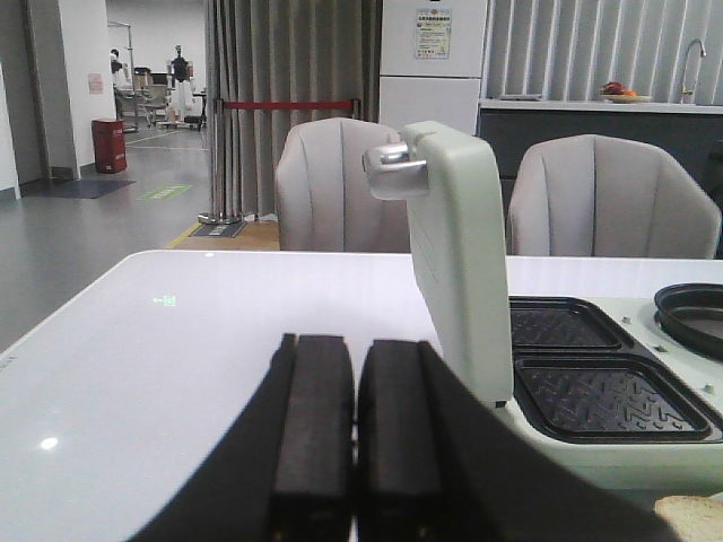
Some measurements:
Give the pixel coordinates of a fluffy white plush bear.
The camera can't see the fluffy white plush bear from here.

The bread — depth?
34.2 centimeters

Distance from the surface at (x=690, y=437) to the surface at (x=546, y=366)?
11.5 centimeters

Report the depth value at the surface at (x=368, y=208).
178.0 centimeters

